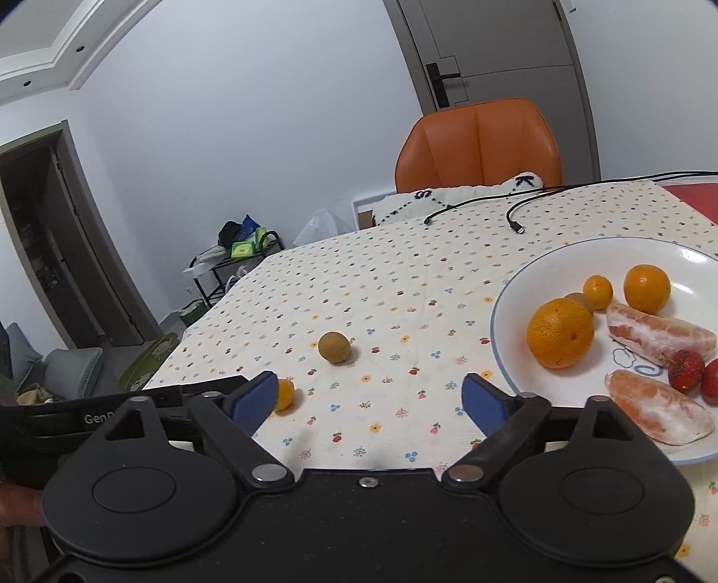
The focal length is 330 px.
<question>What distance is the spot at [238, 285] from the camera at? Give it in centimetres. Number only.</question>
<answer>52.5</answer>
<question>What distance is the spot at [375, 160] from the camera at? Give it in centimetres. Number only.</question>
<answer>165.9</answer>
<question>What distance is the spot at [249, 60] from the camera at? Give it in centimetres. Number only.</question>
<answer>143.7</answer>
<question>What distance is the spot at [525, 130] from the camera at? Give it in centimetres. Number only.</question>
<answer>70.6</answer>
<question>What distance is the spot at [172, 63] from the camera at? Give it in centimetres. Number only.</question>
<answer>145.9</answer>
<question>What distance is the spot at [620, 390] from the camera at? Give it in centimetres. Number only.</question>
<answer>13.4</answer>
